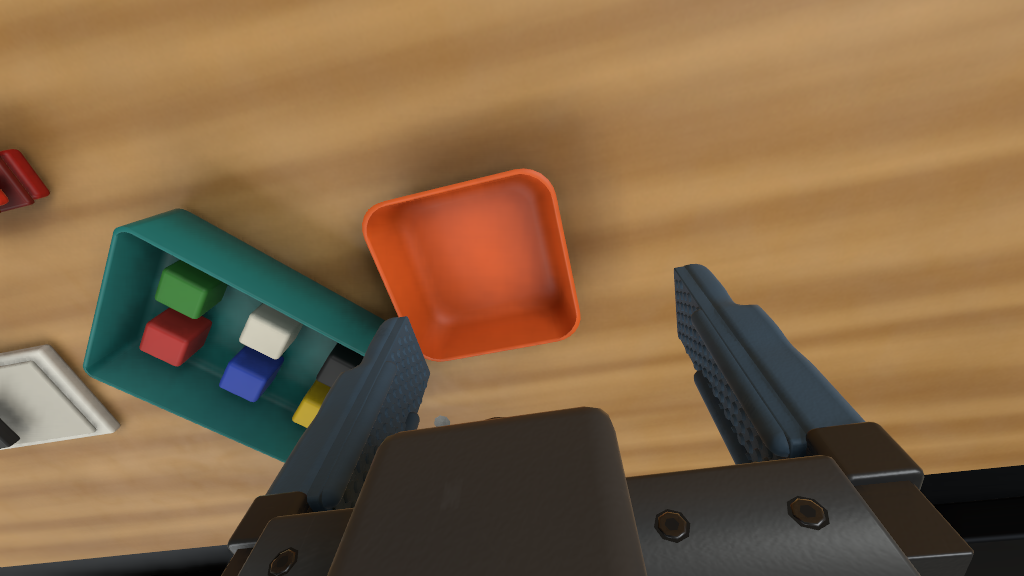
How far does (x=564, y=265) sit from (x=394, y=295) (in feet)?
0.340

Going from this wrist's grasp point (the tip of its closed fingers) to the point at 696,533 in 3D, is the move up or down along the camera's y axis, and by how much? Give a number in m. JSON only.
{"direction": "down", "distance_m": 0.020}

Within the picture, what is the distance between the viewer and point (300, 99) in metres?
0.240

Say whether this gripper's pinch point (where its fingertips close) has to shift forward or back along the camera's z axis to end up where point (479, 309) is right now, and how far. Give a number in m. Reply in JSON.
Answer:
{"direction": "forward", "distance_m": 0.139}

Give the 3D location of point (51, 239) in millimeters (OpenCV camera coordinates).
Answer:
(-312, -33, 290)

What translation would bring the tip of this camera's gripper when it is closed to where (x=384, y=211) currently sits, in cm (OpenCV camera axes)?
(-8.4, -5.7, 8.8)

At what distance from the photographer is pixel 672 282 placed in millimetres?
283

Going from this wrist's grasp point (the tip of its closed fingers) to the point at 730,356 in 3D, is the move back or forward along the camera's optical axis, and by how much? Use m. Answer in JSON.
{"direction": "back", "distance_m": 0.056}

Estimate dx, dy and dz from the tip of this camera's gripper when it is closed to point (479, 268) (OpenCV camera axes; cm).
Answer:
(-3.2, -2.6, 12.4)

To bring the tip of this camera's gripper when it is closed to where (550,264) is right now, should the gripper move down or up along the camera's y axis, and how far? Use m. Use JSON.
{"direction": "up", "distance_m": 0.029}

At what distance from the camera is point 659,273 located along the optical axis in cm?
28.1

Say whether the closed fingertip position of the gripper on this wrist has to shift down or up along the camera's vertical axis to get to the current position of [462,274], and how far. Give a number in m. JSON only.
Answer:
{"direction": "up", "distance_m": 0.022}

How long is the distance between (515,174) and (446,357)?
127mm

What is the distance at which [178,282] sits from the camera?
26.4 cm

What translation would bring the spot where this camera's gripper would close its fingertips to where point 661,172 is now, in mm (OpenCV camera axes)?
(76, -81, 93)

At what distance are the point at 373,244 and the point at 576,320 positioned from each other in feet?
0.418

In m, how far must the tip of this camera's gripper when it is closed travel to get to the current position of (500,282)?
0.131

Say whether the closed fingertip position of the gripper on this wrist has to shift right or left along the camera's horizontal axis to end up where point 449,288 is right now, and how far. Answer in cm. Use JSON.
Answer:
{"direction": "left", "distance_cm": 5.3}

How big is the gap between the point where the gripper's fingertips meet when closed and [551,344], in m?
0.158

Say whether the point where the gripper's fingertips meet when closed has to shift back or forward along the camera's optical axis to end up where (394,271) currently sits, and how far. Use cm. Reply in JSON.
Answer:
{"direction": "forward", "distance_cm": 10.3}
